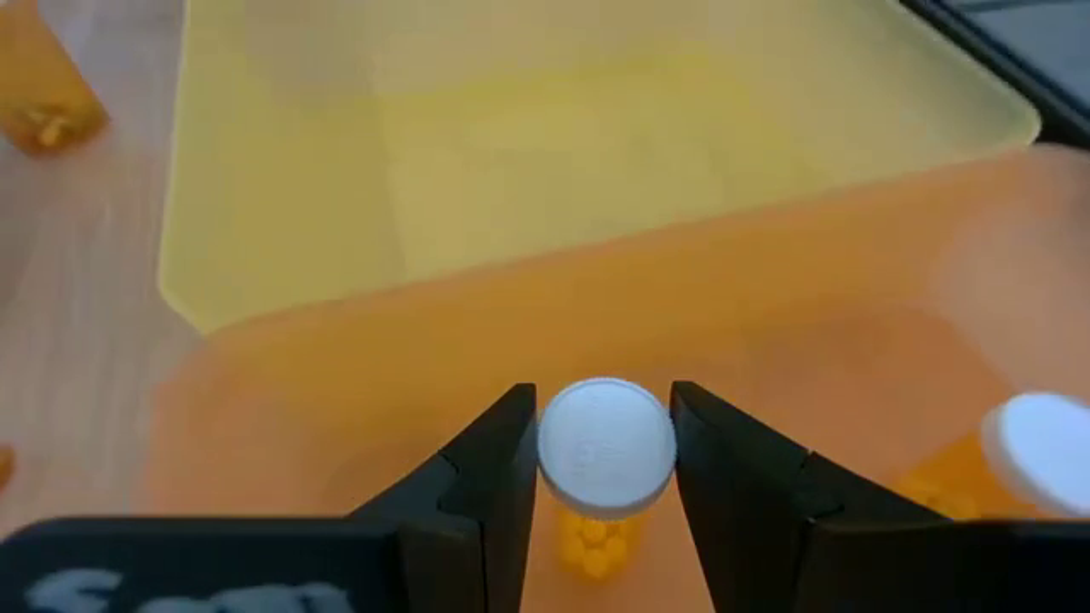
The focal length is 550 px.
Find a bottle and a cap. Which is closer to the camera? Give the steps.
Bottle: at (51, 108), depth: about 23.1 cm
Cap: at (607, 445), depth: about 10.3 cm
Comparison: 10.3 < 23.1
Closer: cap
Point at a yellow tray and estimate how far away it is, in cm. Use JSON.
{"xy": [421, 138], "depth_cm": 25.5}
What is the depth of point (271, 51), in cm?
24.0
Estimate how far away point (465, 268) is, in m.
0.214
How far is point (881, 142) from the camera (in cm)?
22.5
